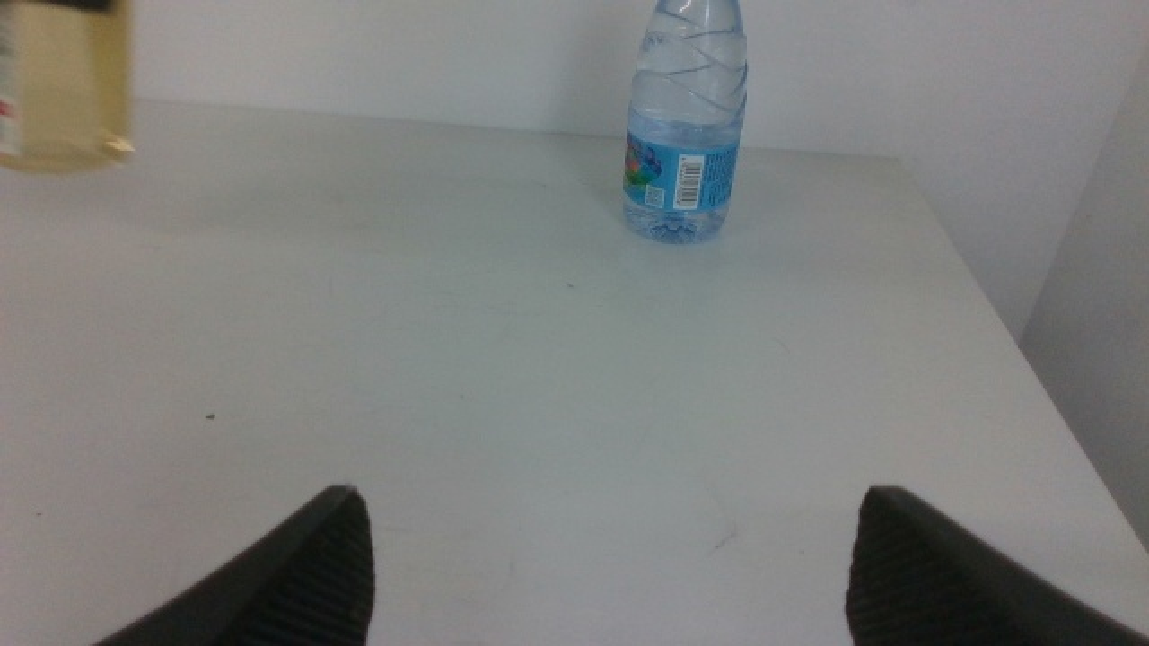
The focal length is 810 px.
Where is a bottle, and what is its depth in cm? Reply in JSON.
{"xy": [688, 87], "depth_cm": 43.6}
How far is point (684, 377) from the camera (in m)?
0.371
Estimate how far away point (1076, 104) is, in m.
0.581
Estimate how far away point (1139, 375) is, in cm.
53.7
